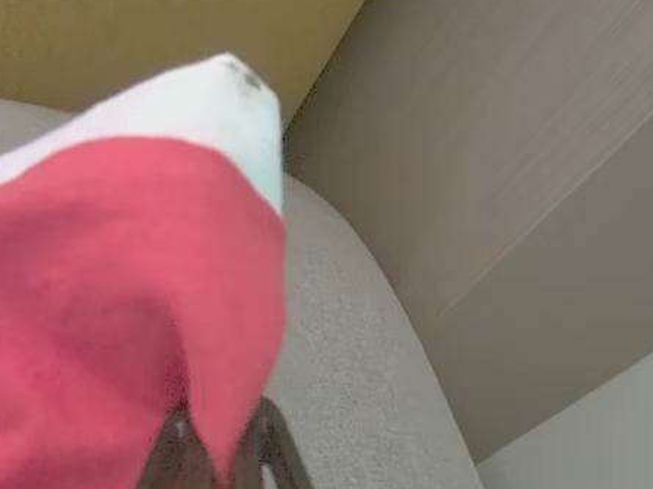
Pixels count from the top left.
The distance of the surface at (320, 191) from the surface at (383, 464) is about 243 mm.
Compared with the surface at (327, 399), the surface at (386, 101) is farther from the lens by 159 mm.
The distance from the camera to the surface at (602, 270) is 419 mm.
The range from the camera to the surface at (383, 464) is 298 mm.
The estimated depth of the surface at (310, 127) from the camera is 518 mm.
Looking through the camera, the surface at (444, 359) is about 453 mm away.
